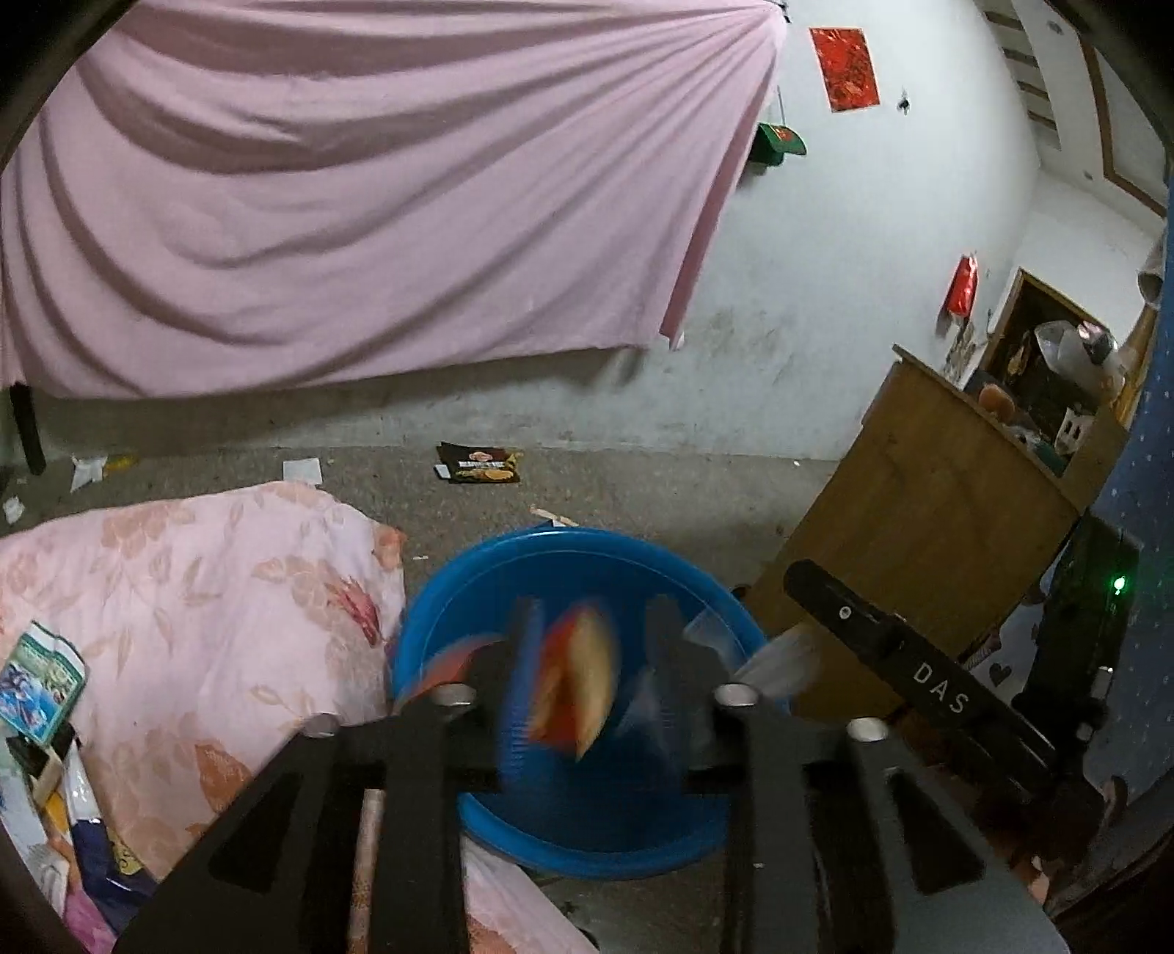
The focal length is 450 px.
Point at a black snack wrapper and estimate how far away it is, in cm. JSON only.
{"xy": [481, 464], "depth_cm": 115.7}
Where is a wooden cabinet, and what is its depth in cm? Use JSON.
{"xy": [932, 514], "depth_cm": 52.8}
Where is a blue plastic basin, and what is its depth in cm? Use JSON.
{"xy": [507, 580], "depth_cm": 35.1}
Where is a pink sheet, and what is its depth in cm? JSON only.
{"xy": [331, 184], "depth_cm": 57.6}
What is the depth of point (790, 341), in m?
1.442
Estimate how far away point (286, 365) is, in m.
0.723
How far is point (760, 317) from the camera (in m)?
1.310
